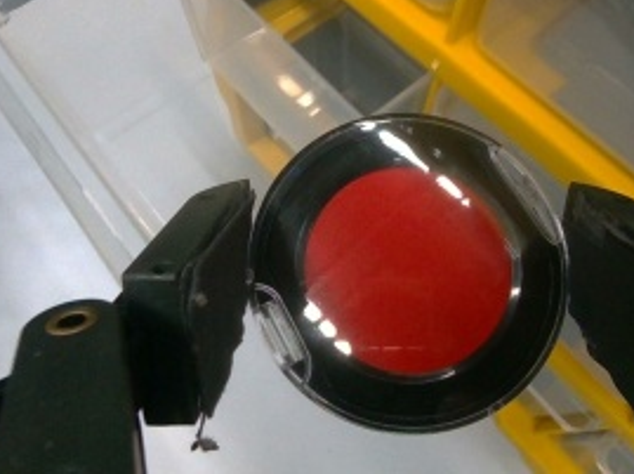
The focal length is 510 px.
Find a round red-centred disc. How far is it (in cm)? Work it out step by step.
Pixel: (406, 255)
Endpoints: (305, 271), (510, 271)
Span in pixels = 510 − 305 = 205 px
Physical span ≈ 3.3 cm
Depth = focal length × physical span / span in pixels = 510 × 3.3 / 205 = 8.2 cm
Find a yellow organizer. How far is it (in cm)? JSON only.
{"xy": [625, 55], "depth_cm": 10.8}
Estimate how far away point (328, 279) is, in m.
0.083
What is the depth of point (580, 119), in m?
0.123
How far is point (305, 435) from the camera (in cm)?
28.7
